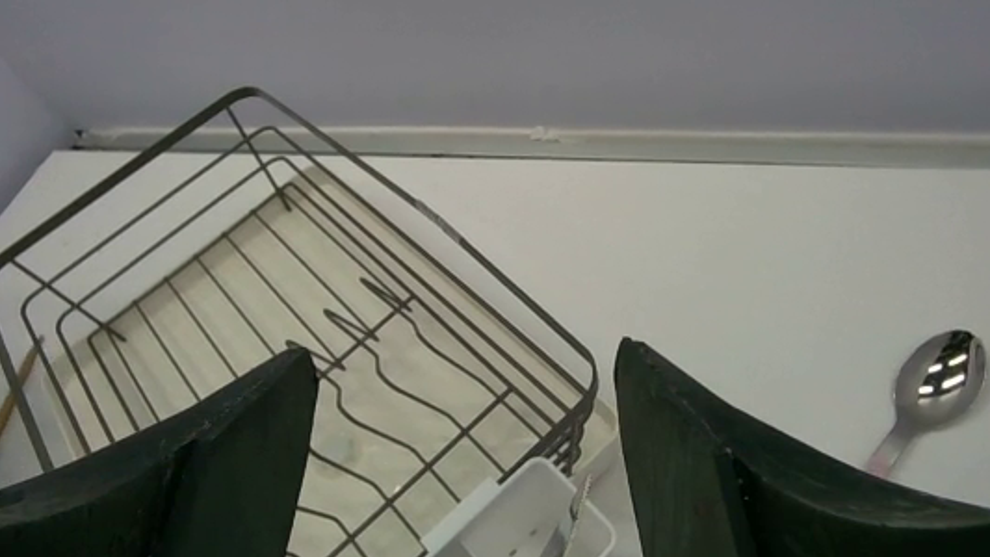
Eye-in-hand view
**Question:** Before grasping, the arm should get the pink-handled silver spoon near (931,377) into the image centre. Should the camera yaw right or left?
**Answer:** right

**Question:** If I crop the image to keep only what lies right of the gripper, will the pink-handled silver spoon near (931,377) still be in the crop?
**Answer:** yes

